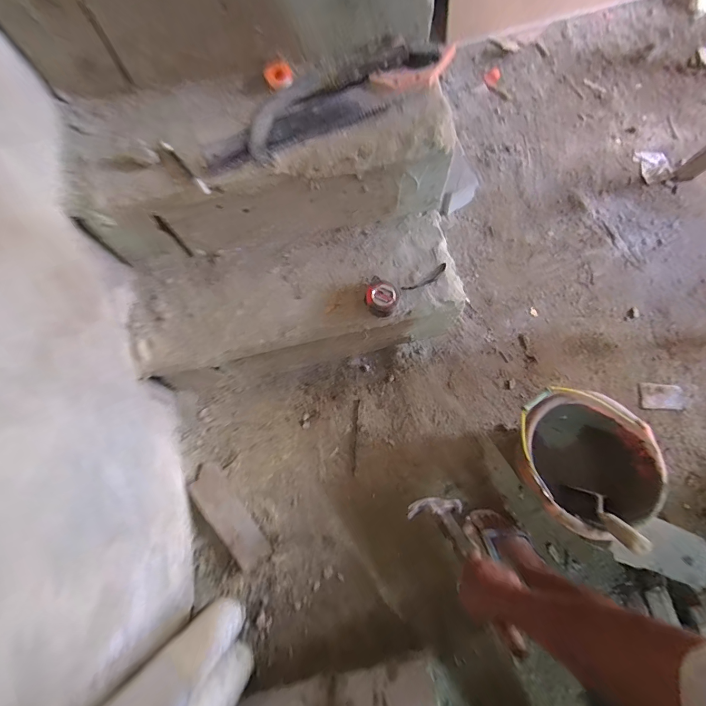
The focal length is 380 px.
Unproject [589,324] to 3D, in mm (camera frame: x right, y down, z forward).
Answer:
(677, -82, 1083)

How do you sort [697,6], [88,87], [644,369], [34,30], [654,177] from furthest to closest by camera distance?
[697,6] → [654,177] → [644,369] → [88,87] → [34,30]

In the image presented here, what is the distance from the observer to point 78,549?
568 millimetres

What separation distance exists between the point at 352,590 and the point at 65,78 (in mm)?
1245

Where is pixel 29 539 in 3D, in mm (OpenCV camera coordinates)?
(-414, 239, 485)

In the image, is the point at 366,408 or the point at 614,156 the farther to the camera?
the point at 614,156

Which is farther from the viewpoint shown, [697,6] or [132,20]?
[697,6]

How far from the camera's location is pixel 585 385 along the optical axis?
1030 mm

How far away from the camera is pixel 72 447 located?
1.940ft

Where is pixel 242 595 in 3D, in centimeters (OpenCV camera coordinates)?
(-26.0, 57.1, 89.2)

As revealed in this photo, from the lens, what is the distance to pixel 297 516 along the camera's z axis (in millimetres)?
948

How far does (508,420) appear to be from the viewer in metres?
1.002

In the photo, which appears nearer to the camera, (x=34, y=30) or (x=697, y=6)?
(x=34, y=30)

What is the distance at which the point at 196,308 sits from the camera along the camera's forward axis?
87.5cm

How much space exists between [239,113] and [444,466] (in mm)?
929

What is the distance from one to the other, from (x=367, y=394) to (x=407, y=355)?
156 millimetres

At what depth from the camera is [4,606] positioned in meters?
0.433

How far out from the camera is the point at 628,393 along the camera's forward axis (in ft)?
3.359

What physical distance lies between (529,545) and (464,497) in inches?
6.84

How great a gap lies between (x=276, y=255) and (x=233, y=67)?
383mm

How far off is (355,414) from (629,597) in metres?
0.757

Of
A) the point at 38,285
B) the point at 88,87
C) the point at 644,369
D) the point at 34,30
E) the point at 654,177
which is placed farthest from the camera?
the point at 654,177

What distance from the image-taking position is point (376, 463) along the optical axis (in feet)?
3.225
